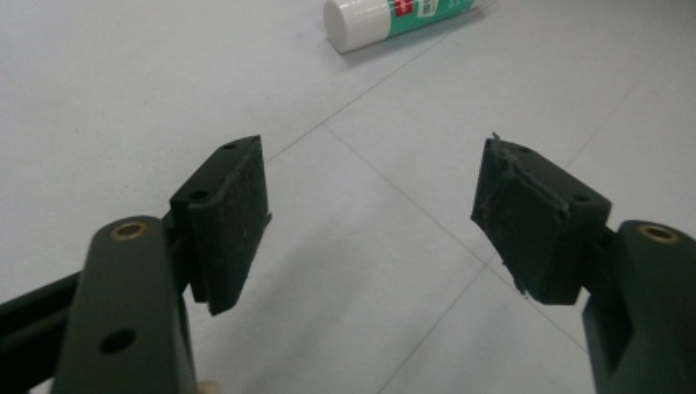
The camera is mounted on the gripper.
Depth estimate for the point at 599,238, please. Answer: 7.5 centimeters
